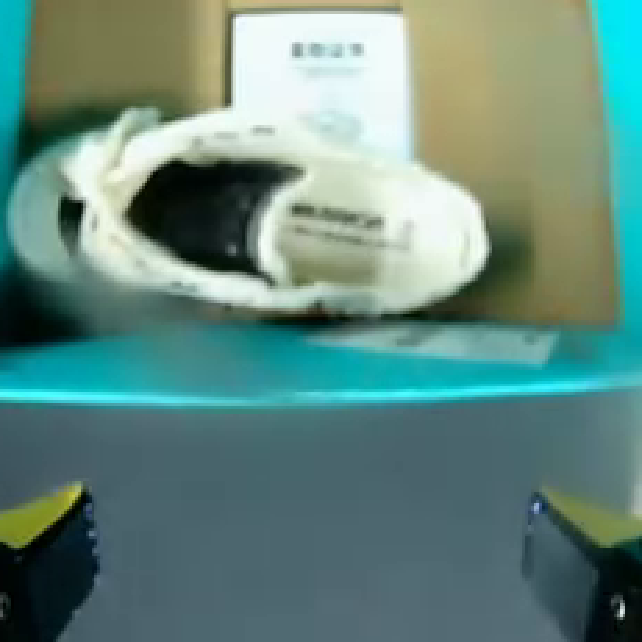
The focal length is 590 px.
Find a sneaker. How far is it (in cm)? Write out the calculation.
Position in the image: (232, 207)
Endpoints: (236, 305), (265, 121)
Apparent size = √((265 - 236)² + (305 - 121)²) = 186 px
Real size ≈ 8.1 cm
Depth = focal length × real size / apparent size = 590 × 8.1 / 186 = 25.7 cm
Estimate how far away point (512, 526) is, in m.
0.352
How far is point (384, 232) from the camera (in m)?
0.314
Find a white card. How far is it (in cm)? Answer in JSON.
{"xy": [329, 68], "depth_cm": 34.6}
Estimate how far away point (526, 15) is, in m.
0.342
